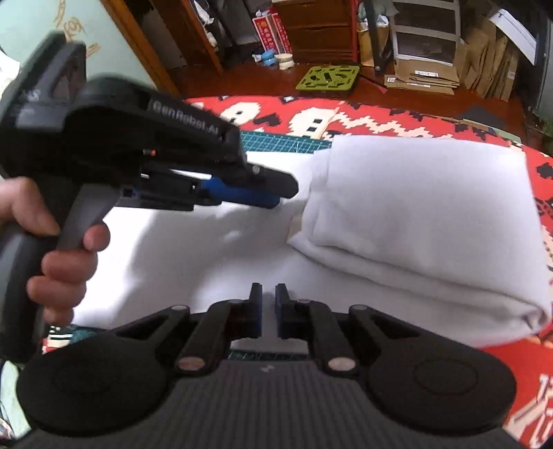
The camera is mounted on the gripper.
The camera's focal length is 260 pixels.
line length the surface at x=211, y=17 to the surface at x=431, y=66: 1.51 metres
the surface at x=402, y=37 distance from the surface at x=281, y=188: 1.72 metres
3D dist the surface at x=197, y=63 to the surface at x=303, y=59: 1.41 metres
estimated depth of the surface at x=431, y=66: 1.03 metres
